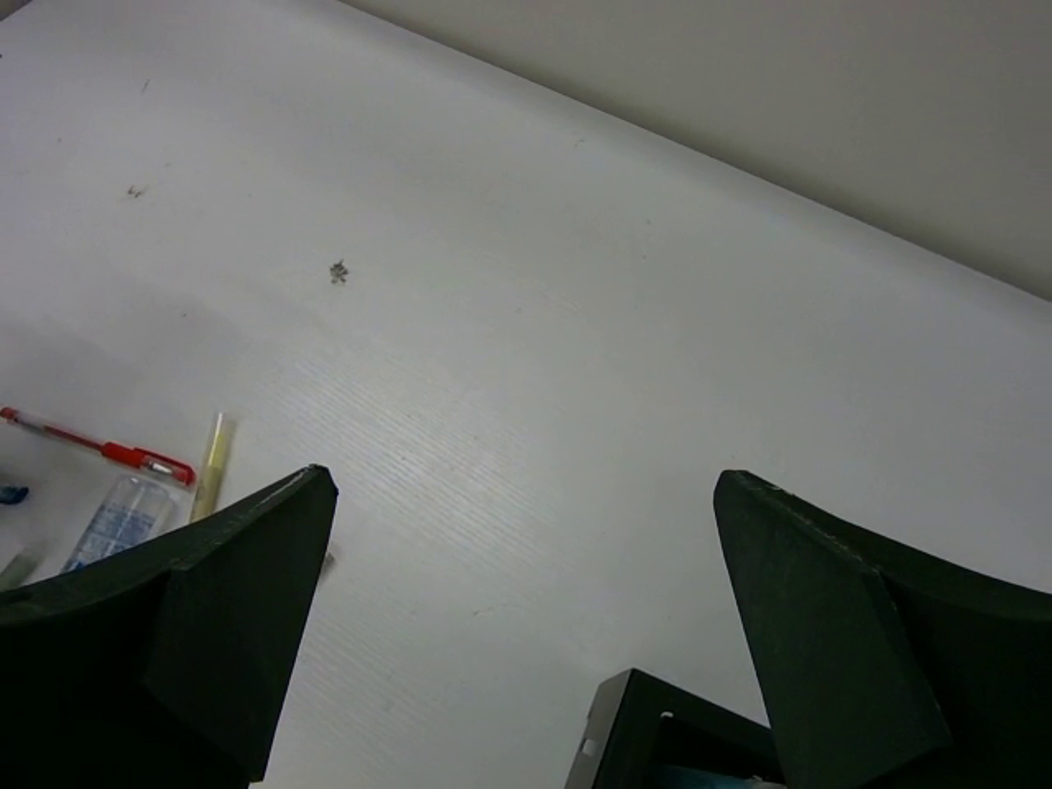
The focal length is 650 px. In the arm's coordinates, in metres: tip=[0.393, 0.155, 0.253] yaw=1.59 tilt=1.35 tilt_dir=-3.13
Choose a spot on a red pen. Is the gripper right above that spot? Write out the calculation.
Red pen: pixel (140, 459)
Going straight down, the gripper lands at: (522, 635)
Error right in the picture: about -0.247 m
Error up in the picture: about 0.106 m
Picture right, in the arm's axes = (cos(yaw), sin(yaw)) = (cos(1.59), sin(1.59)) = (-0.019, 1.000)
Picture up, in the arm's axes = (-sin(yaw), cos(yaw)) = (-1.000, -0.019)
Move = error right * picture right + error up * picture up = -0.247 * (-0.019, 1.000) + 0.106 * (-1.000, -0.019) = (-0.101, -0.249) m
Target = tip + move = (0.393, 0.155) + (-0.101, -0.249) = (0.292, -0.094) m
Distance to move = sqrt((-0.101)^2 + (-0.249)^2) = 0.269 m
Lined up (within 0.02 m)? 0.269 >= 0.02, so no
